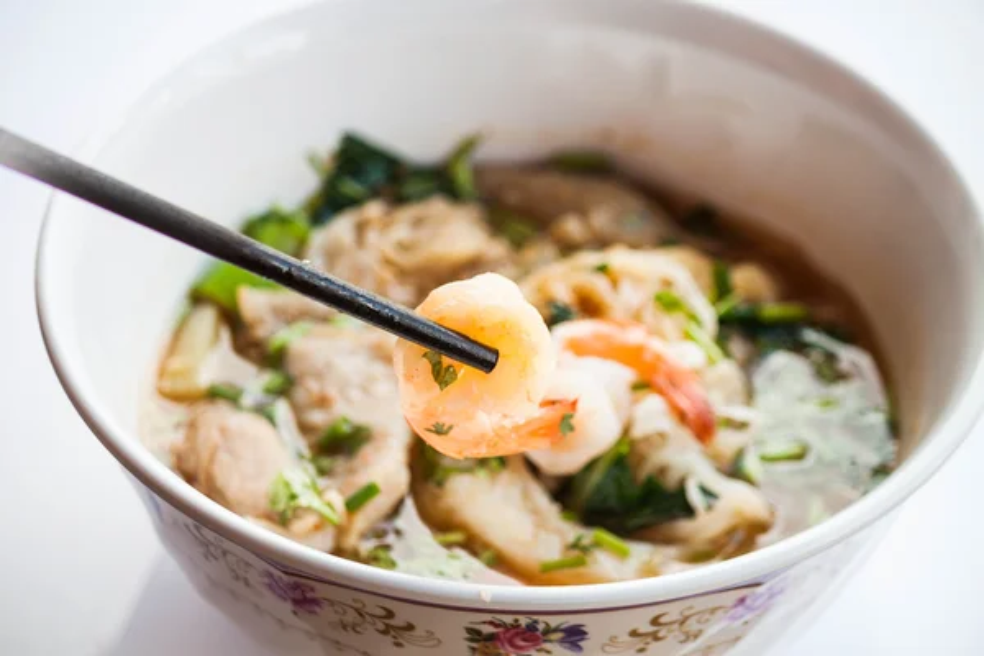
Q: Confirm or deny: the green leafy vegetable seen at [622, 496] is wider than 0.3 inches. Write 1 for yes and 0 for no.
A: 1
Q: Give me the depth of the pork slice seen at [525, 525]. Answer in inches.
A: 11
